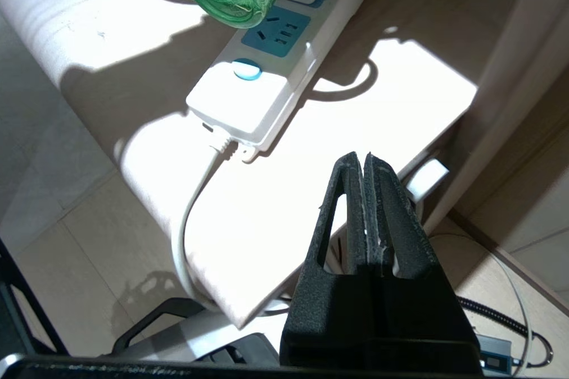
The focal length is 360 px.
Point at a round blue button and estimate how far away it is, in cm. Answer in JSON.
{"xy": [248, 71], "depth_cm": 21.5}
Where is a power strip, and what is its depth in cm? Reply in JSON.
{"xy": [243, 97], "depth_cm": 21.3}
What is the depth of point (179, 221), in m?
0.219
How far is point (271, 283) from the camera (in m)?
0.192
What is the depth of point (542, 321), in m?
0.815
